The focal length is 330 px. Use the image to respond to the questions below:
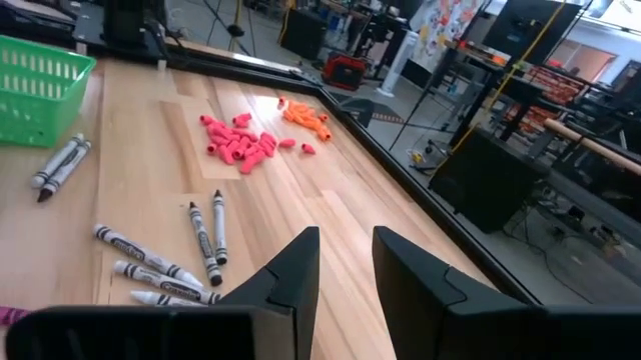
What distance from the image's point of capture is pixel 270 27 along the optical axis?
4237 millimetres

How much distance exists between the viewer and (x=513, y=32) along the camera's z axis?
2.345 metres

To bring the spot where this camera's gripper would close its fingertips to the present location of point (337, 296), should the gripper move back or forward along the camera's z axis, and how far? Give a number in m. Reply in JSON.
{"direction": "forward", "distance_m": 0.168}

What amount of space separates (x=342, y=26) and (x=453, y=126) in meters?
1.710

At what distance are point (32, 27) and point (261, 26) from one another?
4139 mm

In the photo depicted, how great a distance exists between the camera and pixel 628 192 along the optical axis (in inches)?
78.92

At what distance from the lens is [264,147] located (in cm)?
42.4

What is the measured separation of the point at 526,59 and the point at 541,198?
102.7 centimetres

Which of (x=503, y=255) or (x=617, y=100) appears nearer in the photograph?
(x=503, y=255)

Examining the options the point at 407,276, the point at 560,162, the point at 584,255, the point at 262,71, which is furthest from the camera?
the point at 584,255

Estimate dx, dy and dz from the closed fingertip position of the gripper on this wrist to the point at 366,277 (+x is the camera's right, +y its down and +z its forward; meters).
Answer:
(0.034, 0.073, 0.200)

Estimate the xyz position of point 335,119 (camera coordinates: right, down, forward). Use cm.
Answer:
(3.2, -12.0, 63.3)

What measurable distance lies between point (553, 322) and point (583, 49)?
4.636 metres

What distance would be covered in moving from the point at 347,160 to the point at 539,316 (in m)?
0.467

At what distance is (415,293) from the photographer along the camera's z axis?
7.2 cm

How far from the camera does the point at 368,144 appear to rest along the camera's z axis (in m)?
0.564

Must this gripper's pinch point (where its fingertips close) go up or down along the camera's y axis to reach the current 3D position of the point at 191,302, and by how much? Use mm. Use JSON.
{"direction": "down", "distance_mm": 64}

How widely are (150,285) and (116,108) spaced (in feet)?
0.857

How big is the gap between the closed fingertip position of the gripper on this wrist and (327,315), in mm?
173

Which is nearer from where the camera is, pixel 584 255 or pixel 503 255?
pixel 503 255

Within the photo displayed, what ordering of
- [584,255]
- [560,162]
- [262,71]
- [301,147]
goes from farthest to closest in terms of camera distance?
[584,255]
[560,162]
[262,71]
[301,147]

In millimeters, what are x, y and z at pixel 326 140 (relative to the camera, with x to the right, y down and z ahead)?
(12, -67, 532)

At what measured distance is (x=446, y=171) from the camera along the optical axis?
2301mm

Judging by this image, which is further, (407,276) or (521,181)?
(521,181)

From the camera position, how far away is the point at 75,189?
0.873 ft

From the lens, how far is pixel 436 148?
9.940ft

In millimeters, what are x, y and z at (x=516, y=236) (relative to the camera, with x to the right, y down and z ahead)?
(1394, 391, 2277)
